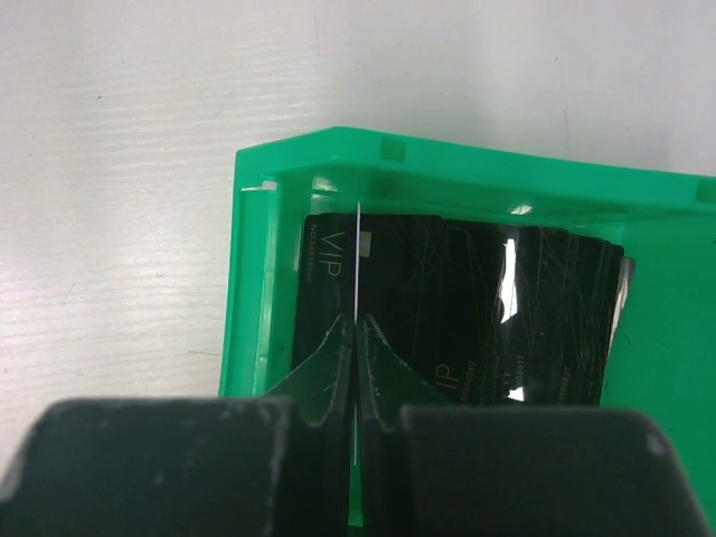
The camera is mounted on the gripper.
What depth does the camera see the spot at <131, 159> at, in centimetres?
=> 19.5 centimetres
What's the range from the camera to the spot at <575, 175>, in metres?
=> 0.124 metres
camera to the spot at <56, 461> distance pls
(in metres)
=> 0.031 metres
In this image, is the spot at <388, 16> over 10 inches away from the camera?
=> nope
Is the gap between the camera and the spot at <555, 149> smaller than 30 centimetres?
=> yep
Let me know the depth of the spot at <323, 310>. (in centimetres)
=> 19.1 centimetres
